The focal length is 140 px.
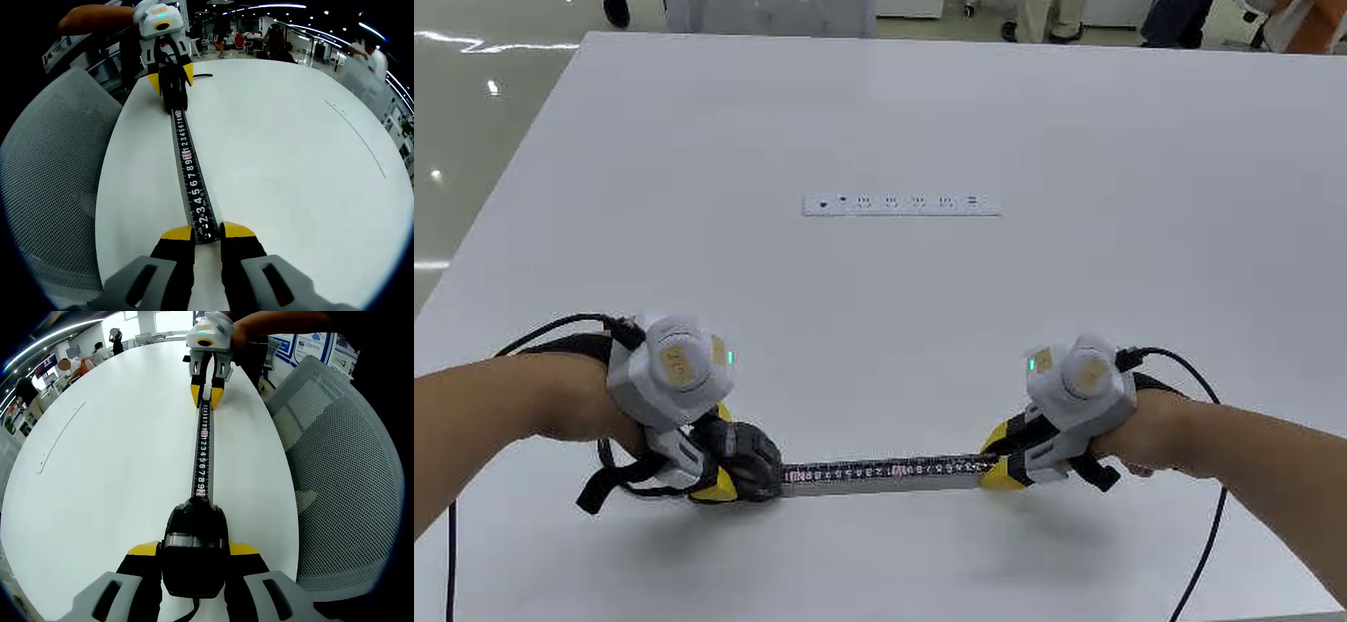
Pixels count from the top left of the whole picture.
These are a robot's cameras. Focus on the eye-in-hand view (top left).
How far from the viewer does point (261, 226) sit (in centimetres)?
12.1

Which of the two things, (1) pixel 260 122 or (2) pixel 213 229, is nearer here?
(2) pixel 213 229

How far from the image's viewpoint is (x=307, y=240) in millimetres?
101

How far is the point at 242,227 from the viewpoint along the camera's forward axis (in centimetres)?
9.4

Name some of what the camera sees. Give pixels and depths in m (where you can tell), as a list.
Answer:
- blade (192, 171): 0.153 m
- tape measure case (173, 94): 0.216 m
- mesh chair (52, 162)
- table (278, 150): 0.177 m

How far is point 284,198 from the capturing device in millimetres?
135

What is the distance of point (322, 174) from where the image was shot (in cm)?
14.5

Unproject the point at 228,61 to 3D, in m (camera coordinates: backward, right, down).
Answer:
(-0.489, 0.084, -0.440)

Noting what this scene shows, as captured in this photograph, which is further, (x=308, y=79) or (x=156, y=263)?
(x=308, y=79)

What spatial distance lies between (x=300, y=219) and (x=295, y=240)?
0.081ft

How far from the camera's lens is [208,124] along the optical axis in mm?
218

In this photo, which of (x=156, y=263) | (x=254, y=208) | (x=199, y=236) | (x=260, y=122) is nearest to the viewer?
(x=156, y=263)

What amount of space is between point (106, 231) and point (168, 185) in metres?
0.11

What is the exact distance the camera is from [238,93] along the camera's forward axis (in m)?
0.28

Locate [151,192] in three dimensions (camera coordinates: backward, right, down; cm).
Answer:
(-15.2, -7.0, 3.9)

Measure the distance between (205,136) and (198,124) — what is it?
3.3cm

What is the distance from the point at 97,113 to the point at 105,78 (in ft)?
3.83

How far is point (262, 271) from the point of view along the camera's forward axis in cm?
4.6
